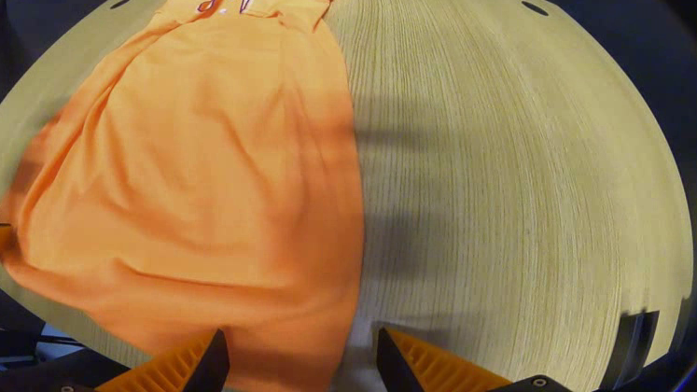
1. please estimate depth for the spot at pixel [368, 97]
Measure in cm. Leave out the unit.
20.6
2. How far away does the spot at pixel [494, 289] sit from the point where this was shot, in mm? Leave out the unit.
151
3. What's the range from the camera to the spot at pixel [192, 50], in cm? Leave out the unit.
22.2
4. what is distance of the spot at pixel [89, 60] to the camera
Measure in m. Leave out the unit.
0.253
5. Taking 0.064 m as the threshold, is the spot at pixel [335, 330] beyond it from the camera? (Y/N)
Y
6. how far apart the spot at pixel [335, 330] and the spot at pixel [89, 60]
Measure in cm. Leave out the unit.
46.4
